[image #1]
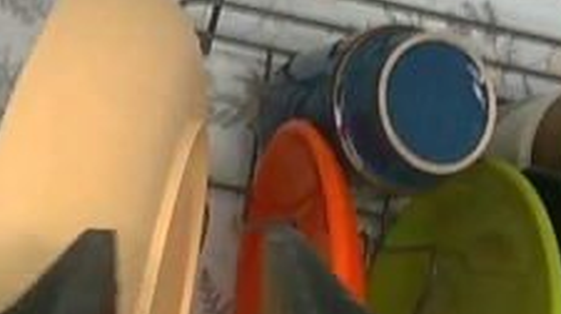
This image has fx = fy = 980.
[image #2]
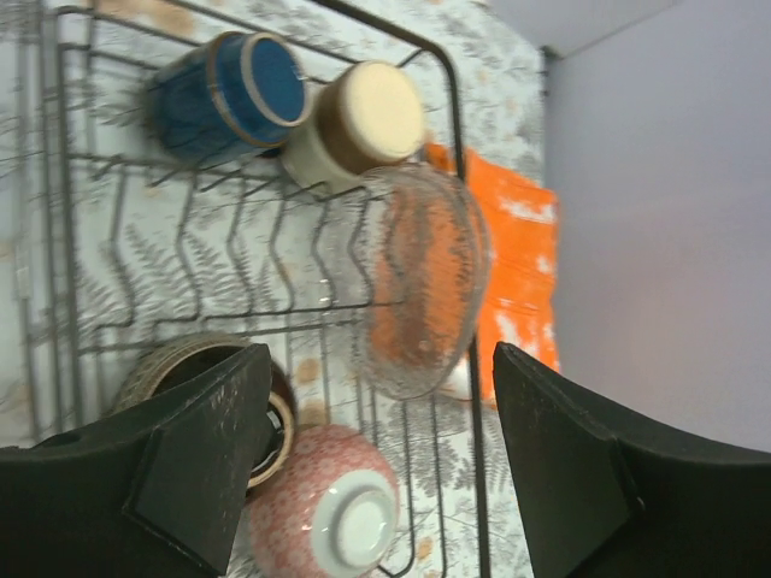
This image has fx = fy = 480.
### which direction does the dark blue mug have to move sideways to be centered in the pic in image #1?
left

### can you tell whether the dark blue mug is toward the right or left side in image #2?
left

